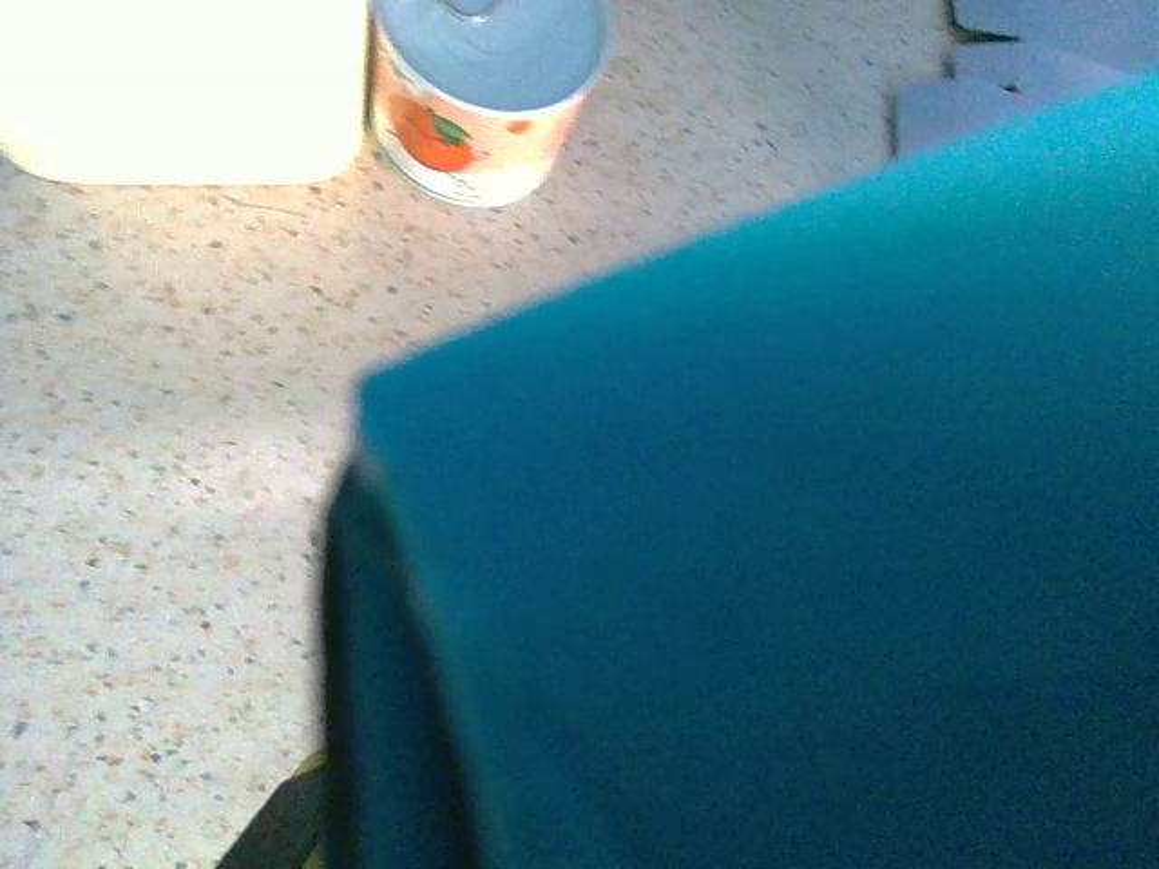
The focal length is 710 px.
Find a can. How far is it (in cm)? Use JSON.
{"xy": [480, 82], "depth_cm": 21.3}
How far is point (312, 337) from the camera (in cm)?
24.5
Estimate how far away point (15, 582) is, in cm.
20.8
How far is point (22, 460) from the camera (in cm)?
21.4
